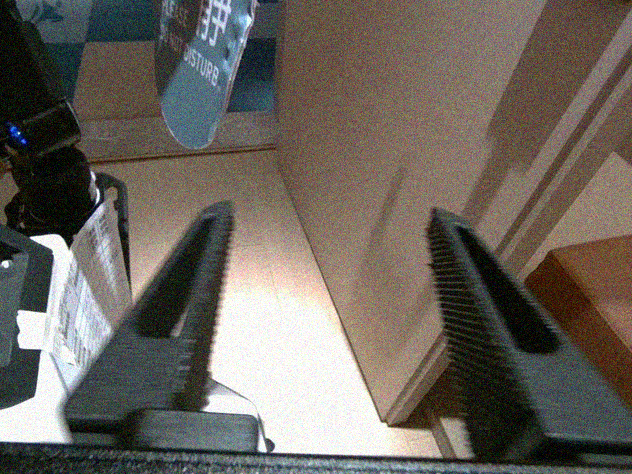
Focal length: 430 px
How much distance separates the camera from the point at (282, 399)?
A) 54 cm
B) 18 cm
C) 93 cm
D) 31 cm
C
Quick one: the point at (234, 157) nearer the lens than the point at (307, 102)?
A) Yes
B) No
B
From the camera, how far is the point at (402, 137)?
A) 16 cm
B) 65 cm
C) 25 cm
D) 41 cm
B
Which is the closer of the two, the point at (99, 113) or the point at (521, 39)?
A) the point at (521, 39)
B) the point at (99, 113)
A
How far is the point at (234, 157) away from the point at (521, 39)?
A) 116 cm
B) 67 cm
A
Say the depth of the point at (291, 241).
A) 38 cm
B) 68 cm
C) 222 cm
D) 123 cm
D
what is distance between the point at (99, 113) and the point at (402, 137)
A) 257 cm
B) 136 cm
B
